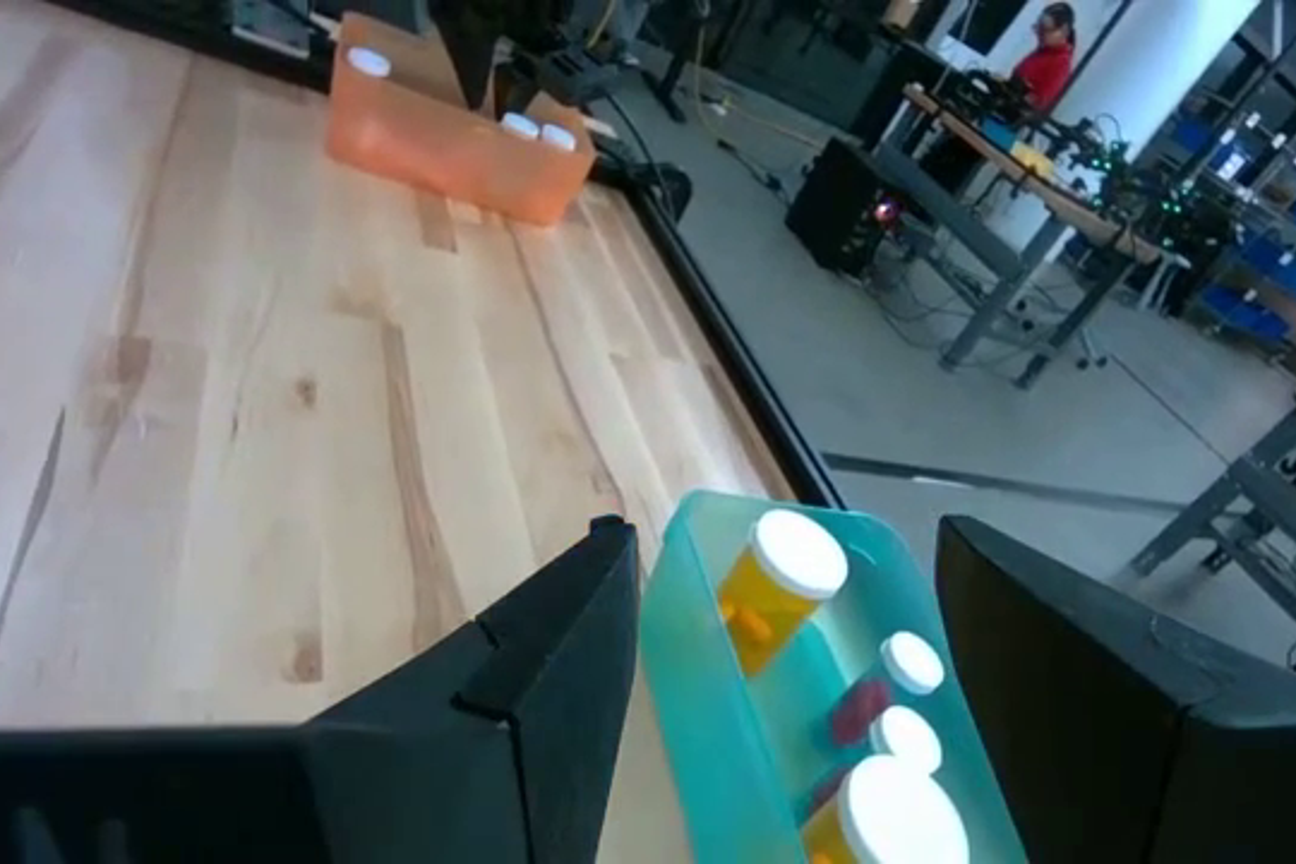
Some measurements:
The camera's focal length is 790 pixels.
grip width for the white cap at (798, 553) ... 45 mm
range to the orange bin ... 533 mm
